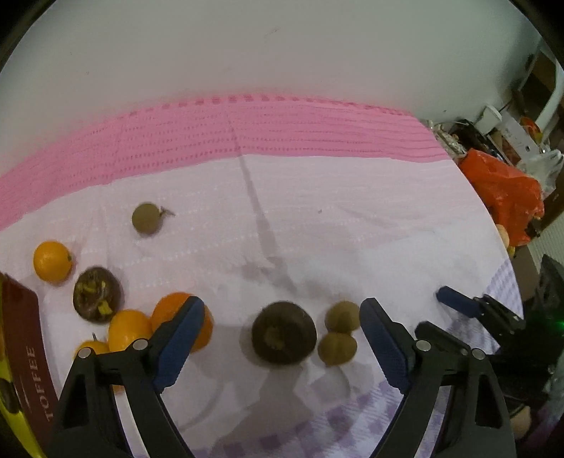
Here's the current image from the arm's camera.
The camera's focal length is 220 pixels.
I'd like to know which is nearer the camera: pixel (191, 336) or pixel (342, 69).

pixel (191, 336)

I'd like to know which is nearer the camera: pixel (240, 154) or pixel (428, 301).

pixel (428, 301)

I'd like to know which is nearer the camera: pixel (366, 244) or pixel (154, 338).

pixel (154, 338)

From pixel (191, 336), how far is pixel (240, 154) in centimetres? A rough figure will do. Just the number.

19

Tell me the distance between the camera and pixel (399, 243). Give it in centimetres. A rough figure will do. Just the number.

19

Straight-line distance, pixel (366, 244) to pixel (428, 301) in centimetres? A rough figure will do. Just the number.

8

